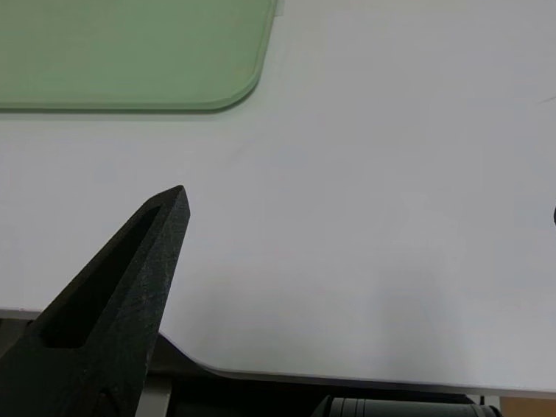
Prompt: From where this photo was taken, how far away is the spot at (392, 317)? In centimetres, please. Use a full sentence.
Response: The spot at (392, 317) sits 23.6 centimetres from the camera.

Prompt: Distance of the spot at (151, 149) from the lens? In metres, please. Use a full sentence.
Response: Relative to the camera, the spot at (151, 149) sits at a depth of 0.324 metres.

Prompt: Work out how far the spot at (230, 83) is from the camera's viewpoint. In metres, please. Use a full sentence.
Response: The spot at (230, 83) sits 0.343 metres from the camera.

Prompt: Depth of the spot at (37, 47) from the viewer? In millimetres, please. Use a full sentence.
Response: The spot at (37, 47) sits 399 millimetres from the camera.

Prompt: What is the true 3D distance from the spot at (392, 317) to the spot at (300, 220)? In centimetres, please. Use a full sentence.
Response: The distance of the spot at (392, 317) from the spot at (300, 220) is about 7.7 centimetres.

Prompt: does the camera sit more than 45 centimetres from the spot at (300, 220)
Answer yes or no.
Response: No

